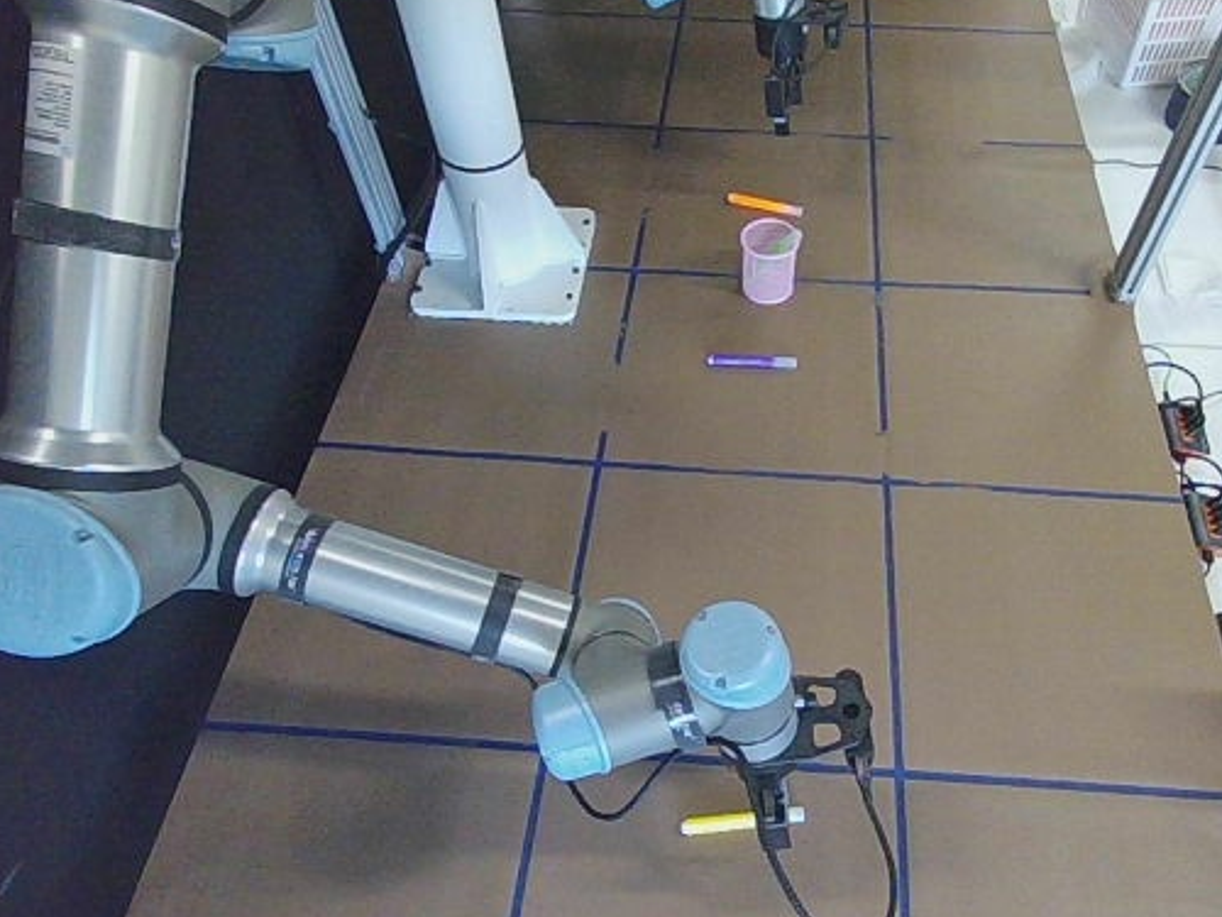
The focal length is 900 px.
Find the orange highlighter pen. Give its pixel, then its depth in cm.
(785, 209), 157.1 cm
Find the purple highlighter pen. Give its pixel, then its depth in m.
(717, 358), 1.365 m
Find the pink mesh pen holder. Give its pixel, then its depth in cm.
(768, 257), 139.6 cm
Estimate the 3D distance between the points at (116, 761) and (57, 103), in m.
0.800
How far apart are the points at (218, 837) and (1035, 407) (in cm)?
116.7
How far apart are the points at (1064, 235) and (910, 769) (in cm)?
98.4
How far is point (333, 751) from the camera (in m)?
1.023
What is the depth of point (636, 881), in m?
0.940
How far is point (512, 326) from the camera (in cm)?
140.2
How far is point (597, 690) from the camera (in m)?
0.658
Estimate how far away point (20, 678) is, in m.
0.864
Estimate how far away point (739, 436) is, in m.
1.280
